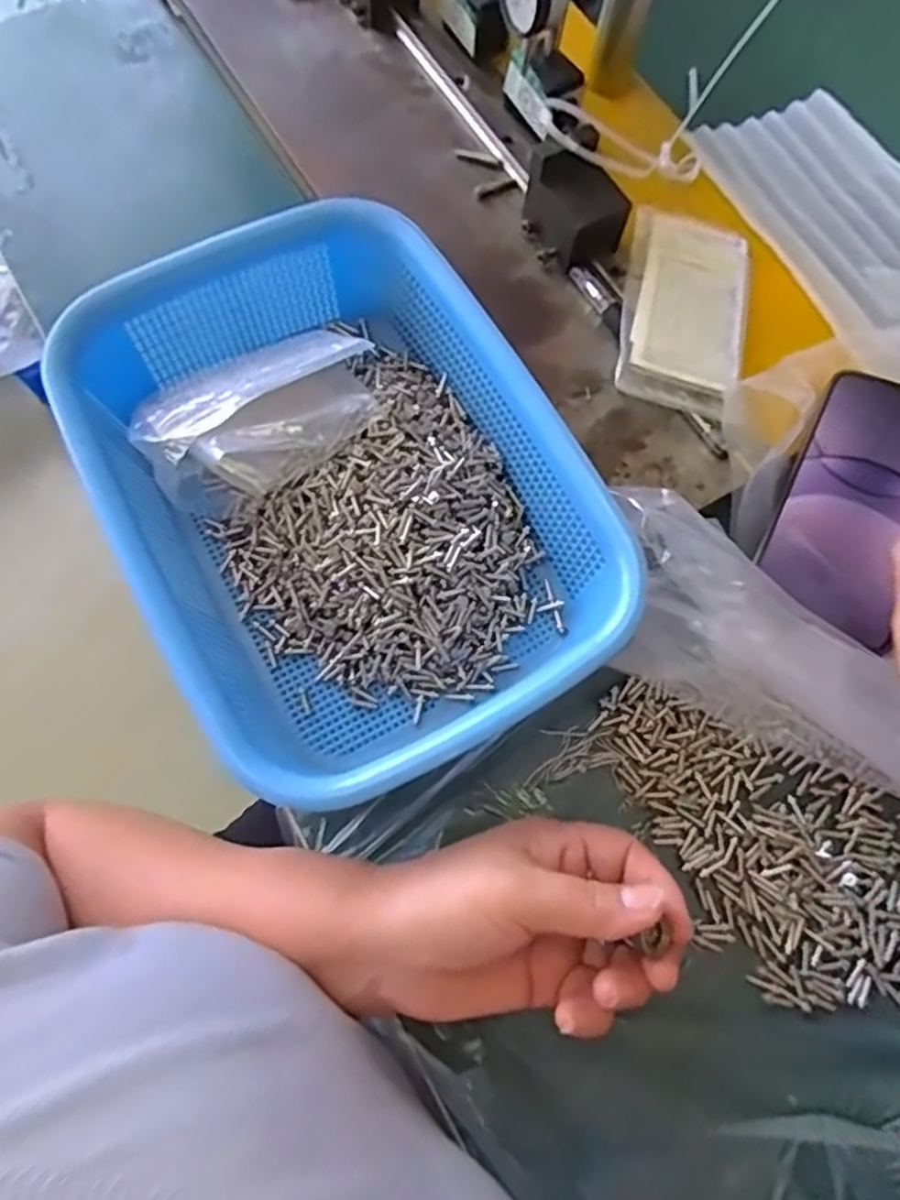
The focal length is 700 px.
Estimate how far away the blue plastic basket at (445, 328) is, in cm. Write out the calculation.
Edge pixels: (212, 236), (469, 750)
Real size ≈ 29.5 cm
Size in the image = √((469 − 212)² + (750 − 236)²) = 575 px
Distance = focal length × real size ÷ size in the image = 700 × 29.5 ÷ 575 = 35.9 cm
